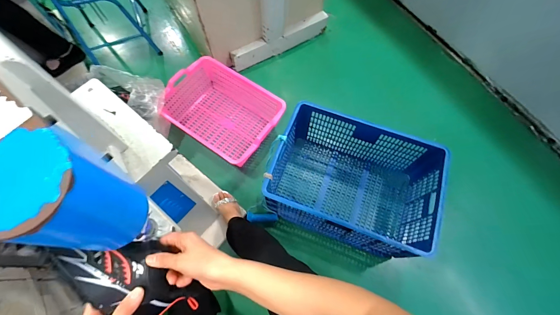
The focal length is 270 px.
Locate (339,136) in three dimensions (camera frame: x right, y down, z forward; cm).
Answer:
(25.1, -8.7, 115.8)

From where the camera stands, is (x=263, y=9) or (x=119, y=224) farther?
(x=263, y=9)

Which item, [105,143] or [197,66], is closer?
[105,143]

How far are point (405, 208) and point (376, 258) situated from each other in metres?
0.235

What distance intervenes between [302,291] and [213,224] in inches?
31.54

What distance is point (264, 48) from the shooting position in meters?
1.374

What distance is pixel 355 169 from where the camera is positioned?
1211 millimetres

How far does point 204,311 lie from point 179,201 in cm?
34.8

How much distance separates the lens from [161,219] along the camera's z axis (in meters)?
0.466

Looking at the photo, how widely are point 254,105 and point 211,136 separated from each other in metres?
0.252

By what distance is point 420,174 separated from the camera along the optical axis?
40.90 inches

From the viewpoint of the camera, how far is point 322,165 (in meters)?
1.232

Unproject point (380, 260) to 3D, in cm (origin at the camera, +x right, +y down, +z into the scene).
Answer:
(40.3, 41.1, 109.6)

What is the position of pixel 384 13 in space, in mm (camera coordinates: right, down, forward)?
(576, -795, 1506)

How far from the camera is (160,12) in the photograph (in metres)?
1.540

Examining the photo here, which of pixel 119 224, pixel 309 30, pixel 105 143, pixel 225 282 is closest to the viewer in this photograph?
pixel 119 224

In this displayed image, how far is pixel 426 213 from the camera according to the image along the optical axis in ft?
3.087

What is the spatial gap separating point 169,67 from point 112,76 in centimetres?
27.7

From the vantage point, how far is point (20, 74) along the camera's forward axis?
34.0cm

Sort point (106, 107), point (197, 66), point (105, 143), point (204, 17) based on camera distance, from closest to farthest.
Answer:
point (105, 143)
point (106, 107)
point (204, 17)
point (197, 66)

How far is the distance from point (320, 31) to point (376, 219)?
39.71 inches

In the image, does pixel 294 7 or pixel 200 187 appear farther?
pixel 294 7

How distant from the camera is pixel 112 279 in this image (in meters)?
0.359
